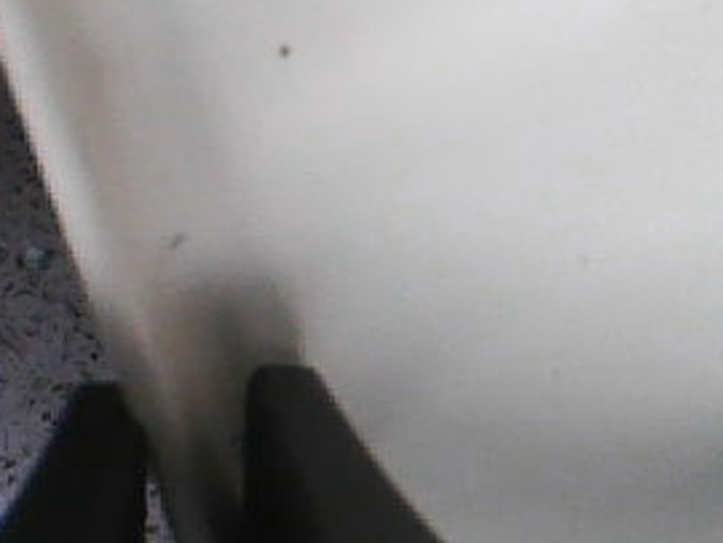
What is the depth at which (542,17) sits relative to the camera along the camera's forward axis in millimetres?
132

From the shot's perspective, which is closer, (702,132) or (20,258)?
(702,132)

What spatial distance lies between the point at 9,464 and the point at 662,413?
135 mm

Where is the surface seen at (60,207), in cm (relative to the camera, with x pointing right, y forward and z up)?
(-3.3, 14.2, 0.7)

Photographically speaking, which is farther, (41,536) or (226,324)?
(226,324)

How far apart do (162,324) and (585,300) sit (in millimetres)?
43

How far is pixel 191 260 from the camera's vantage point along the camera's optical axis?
0.430ft

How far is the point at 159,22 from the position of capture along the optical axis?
0.414ft

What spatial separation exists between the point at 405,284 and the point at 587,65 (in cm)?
2.8

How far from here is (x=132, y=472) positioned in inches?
3.89

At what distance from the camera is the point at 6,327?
0.774 feet

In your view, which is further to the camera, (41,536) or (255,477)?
(255,477)

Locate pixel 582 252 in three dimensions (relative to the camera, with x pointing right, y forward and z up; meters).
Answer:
(0.022, 0.138, 0.002)

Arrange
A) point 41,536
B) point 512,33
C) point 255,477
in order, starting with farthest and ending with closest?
1. point 512,33
2. point 255,477
3. point 41,536

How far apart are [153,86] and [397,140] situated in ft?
0.08

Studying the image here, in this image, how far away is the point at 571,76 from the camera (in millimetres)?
134

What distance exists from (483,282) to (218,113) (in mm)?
32

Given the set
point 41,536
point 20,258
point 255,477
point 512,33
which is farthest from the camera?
point 20,258

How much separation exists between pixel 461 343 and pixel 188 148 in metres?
0.03

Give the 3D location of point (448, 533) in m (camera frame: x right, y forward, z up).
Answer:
(0.009, 0.143, -0.027)

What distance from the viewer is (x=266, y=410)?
10.8cm

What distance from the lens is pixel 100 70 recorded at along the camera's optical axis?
12.7 centimetres

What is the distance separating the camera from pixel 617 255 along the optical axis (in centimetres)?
13.9
